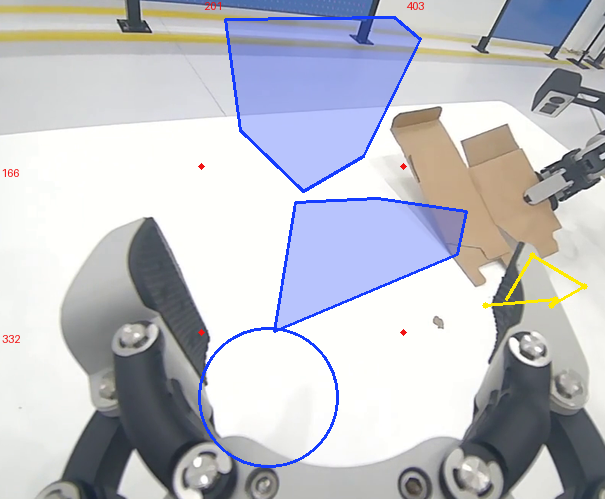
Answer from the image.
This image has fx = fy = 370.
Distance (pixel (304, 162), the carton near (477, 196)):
22 cm
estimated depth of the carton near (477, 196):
43 cm
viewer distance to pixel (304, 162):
45 cm
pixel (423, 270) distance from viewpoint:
38 cm
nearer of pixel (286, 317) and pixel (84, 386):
pixel (84, 386)
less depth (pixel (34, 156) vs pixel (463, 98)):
pixel (34, 156)
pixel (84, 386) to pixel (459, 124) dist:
63 cm
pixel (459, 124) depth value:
61 cm
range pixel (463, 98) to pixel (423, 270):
233 cm
